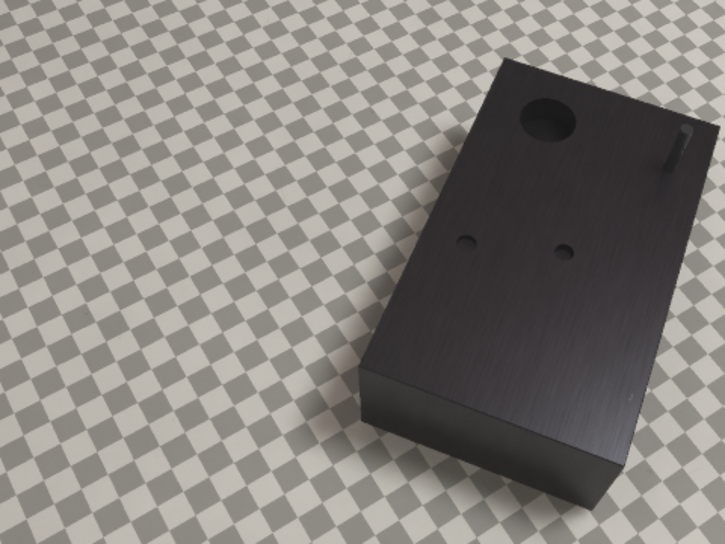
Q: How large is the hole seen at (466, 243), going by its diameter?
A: Around 0.9 centimetres.
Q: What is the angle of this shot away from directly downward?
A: Around 30 deg.
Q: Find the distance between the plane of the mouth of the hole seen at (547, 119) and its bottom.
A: Around 1.4 centimetres.
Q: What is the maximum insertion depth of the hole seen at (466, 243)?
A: Around 0.3 centimetres.
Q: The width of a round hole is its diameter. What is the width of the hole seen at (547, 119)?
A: Around 2.5 centimetres.
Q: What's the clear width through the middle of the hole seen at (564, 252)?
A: Around 0.8 centimetres.
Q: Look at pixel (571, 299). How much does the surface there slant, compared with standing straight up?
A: Around 90 deg.
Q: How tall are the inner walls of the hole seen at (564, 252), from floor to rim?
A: Around 0.4 centimetres.
